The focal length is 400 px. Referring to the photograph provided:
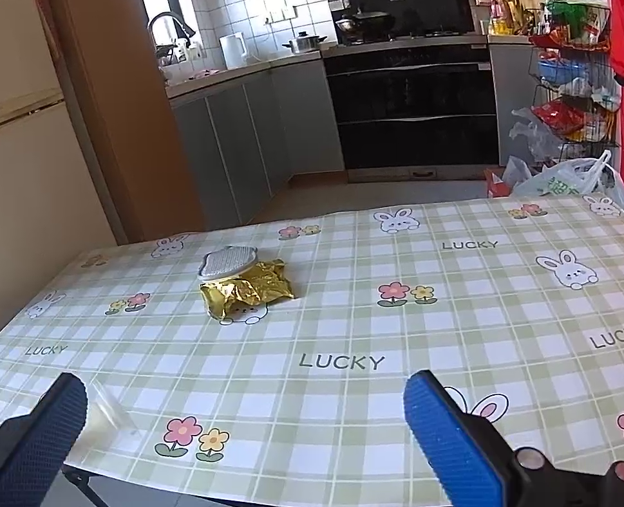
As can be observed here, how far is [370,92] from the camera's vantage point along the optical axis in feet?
6.62

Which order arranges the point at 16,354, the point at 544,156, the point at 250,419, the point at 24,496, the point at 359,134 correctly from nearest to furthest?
the point at 24,496 → the point at 250,419 → the point at 16,354 → the point at 544,156 → the point at 359,134

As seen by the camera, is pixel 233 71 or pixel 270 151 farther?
pixel 270 151

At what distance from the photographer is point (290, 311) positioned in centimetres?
52.1

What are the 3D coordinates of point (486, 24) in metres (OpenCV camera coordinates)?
(1.119, -1.376, 1.955)

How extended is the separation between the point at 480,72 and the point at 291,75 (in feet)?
3.40

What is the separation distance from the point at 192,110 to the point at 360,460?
55.39 inches

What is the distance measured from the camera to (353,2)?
2.12 metres

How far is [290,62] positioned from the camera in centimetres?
201.2

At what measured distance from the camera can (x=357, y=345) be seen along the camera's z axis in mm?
443

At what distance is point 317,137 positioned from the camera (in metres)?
2.24

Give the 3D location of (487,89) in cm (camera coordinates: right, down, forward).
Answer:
(94.7, -84.8, 180.7)

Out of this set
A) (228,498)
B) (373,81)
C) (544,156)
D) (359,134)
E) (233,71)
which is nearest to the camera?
(228,498)

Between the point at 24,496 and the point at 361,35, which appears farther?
the point at 361,35

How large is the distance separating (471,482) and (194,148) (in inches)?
59.68

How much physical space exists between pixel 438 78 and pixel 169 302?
1851 millimetres

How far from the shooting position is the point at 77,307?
2.050 ft

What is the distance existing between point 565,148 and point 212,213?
148.4 centimetres

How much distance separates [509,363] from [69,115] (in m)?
1.06

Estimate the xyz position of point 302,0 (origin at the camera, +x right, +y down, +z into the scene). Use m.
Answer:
(0.002, -1.703, 2.293)

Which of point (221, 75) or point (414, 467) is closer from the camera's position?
point (414, 467)

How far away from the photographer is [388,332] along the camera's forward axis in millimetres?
452

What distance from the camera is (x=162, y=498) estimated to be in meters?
0.75
